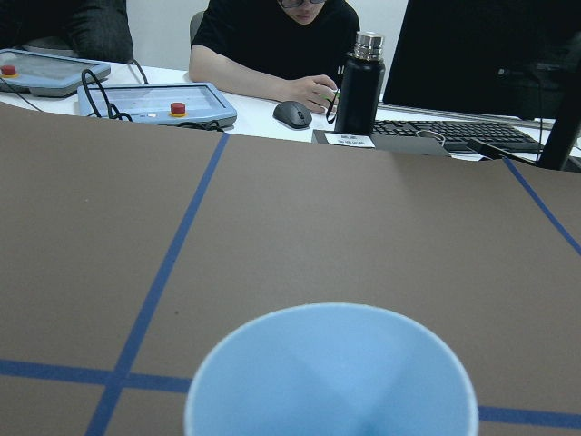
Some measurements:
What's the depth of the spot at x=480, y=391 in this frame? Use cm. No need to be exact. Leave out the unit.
29
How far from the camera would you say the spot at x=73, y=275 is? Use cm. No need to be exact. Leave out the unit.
34
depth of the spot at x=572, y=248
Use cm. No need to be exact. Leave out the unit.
44
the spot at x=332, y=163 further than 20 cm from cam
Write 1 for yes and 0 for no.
1
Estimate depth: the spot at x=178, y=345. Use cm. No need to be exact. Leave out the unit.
30
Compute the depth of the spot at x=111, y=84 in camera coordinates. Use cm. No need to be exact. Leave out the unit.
90
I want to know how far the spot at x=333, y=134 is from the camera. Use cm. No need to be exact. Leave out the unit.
69
